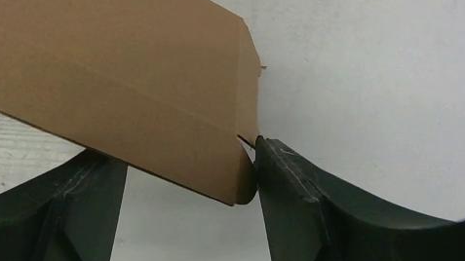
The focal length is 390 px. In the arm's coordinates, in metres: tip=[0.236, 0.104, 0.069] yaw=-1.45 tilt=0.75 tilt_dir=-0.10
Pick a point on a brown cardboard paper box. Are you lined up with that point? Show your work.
Brown cardboard paper box: pixel (20, 14)
Going straight down, the gripper lands at: (183, 124)
Gap right in the picture ≈ -0.057 m
Gap up in the picture ≈ 0.042 m
Picture right, in the arm's axes = (cos(yaw), sin(yaw)) = (cos(-1.45), sin(-1.45)) = (0.121, -0.993)
Picture up, in the arm's axes = (-sin(yaw), cos(yaw)) = (0.993, 0.121)
Move = gap right · picture right + gap up · picture up = -0.057 · (0.121, -0.993) + 0.042 · (0.993, 0.121) = (0.035, 0.062) m
New position = tip + move = (0.236, 0.104) + (0.035, 0.062) = (0.271, 0.166) m
Length of the move = √(0.035² + 0.062²) = 0.071 m
Lined up (within 0.02 m)? 0.071 ≥ 0.02, so no
